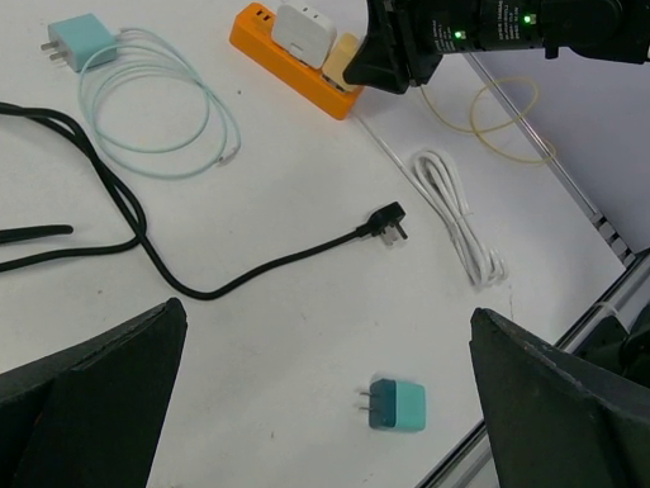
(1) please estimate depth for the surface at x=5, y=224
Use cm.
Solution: 39.4
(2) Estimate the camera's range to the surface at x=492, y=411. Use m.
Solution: 0.124
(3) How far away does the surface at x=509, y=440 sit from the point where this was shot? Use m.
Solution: 0.111
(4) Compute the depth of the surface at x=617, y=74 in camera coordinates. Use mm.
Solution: 664
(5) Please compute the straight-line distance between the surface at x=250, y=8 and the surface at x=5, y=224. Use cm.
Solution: 33.6
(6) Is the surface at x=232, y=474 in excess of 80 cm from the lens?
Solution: no
